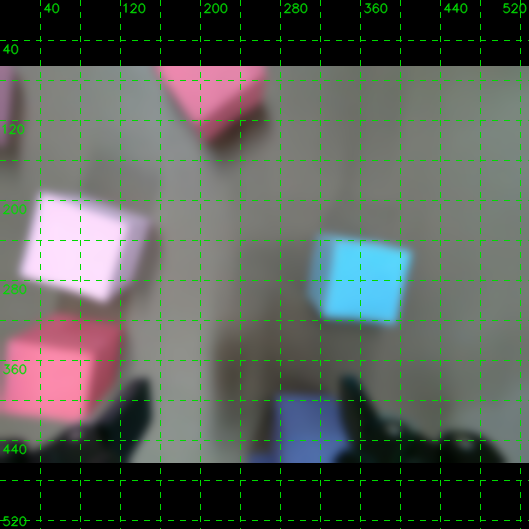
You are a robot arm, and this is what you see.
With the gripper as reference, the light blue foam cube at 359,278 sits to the right.
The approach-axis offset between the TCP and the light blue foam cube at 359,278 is 8 centimetres.
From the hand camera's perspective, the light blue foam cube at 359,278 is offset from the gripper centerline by 4 centimetres up.
